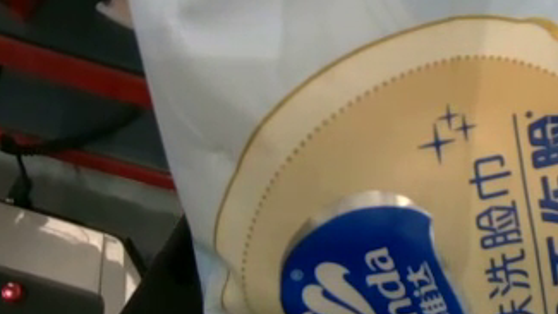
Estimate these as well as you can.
<question>How far does the camera sit from the surface at (33, 201)? Answer in a sentence.</question>
<answer>The estimated depth of the surface at (33, 201) from the camera is 1043 millimetres.</answer>
<question>Looking at this photo, what's the depth of the surface at (81, 146)? Answer in a sentence.</question>
<answer>The photo places the surface at (81, 146) at a depth of 951 millimetres.</answer>
<question>Estimate the camera's range to the surface at (48, 129). Answer in a sentence.</question>
<answer>Relative to the camera, the surface at (48, 129) sits at a depth of 950 millimetres.</answer>
<question>For this image, determine the depth of the surface at (95, 292). Answer in a sentence.</question>
<answer>From the viewpoint of this photo, the surface at (95, 292) is 963 millimetres away.</answer>
<question>How far is the surface at (78, 122) to the surface at (48, 129)? Answer in a sentence.</question>
<answer>The segment joining the surface at (78, 122) and the surface at (48, 129) has a length of 45 millimetres.</answer>
<question>I want to know how far the surface at (69, 150) is from the camera. Answer in a sentence.</question>
<answer>From the viewpoint of this photo, the surface at (69, 150) is 950 millimetres away.</answer>
<question>Work out how far the surface at (78, 122) is from the camera's viewpoint. Answer in a sentence.</question>
<answer>Along the camera's viewing axis, the surface at (78, 122) is 952 millimetres out.</answer>
